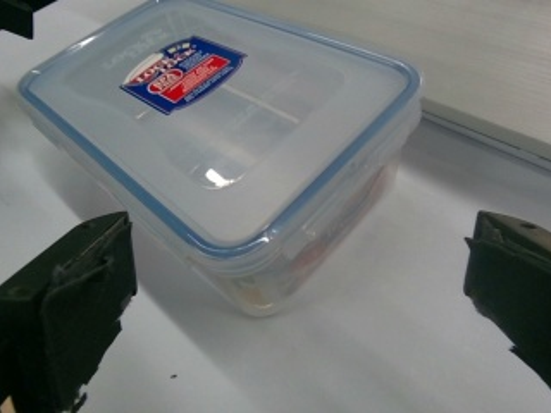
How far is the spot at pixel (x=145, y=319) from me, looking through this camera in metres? 0.186 metres
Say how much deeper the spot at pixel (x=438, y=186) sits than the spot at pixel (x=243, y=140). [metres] 0.054 metres
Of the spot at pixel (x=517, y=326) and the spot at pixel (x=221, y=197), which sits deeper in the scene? The spot at pixel (x=221, y=197)
